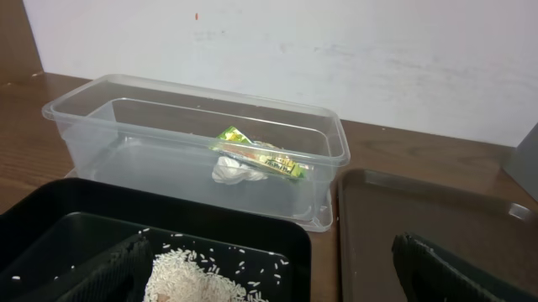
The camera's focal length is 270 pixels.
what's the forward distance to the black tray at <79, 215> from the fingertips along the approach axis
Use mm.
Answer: 160 mm
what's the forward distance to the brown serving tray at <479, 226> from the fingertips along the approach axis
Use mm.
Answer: 215 mm
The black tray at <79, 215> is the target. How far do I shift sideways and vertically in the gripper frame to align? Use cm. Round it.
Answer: Left 21 cm, down 12 cm
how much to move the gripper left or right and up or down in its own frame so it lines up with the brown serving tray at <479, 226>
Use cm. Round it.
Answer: Right 28 cm, down 18 cm
